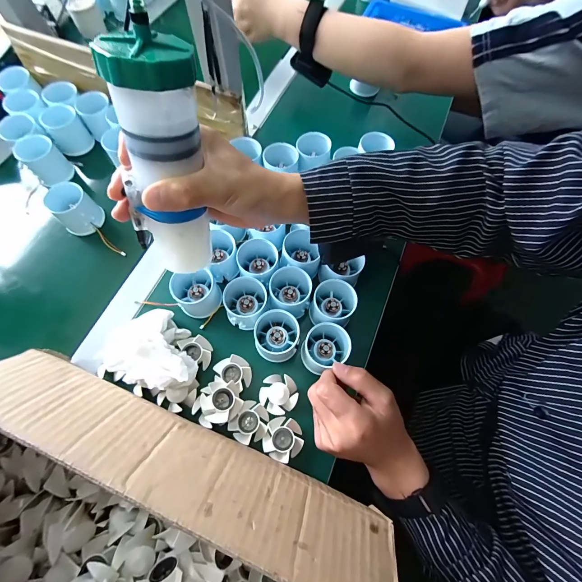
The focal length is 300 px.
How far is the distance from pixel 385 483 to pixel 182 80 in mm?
401

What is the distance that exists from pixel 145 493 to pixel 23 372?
17.2cm

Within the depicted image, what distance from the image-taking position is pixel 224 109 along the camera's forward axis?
1.400ft

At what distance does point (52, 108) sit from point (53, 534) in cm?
57.0

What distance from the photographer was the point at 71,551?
0.263 metres

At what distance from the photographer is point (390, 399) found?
1.005 ft

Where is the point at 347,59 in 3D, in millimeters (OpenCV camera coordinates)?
(87, -356, 463)

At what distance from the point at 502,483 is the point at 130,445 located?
437mm

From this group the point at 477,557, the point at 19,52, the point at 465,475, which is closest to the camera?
the point at 477,557

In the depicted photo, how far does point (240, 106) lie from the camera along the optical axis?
41.7 cm

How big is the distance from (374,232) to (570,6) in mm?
358

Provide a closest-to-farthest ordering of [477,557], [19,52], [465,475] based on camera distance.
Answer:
[477,557] < [465,475] < [19,52]

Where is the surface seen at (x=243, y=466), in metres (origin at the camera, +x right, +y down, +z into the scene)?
(-0.043, 0.157, 0.269)

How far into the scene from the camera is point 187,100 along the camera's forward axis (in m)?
0.198

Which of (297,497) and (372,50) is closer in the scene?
(297,497)

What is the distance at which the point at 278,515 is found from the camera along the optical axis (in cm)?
24.0

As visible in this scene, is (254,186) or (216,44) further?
(216,44)

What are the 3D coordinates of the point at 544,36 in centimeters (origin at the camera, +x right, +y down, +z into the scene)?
(30.9, -31.0, 36.7)

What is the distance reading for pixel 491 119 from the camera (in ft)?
1.496

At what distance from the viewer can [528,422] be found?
1.354ft

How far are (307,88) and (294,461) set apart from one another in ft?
1.972

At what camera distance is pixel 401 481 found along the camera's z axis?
12.34 inches
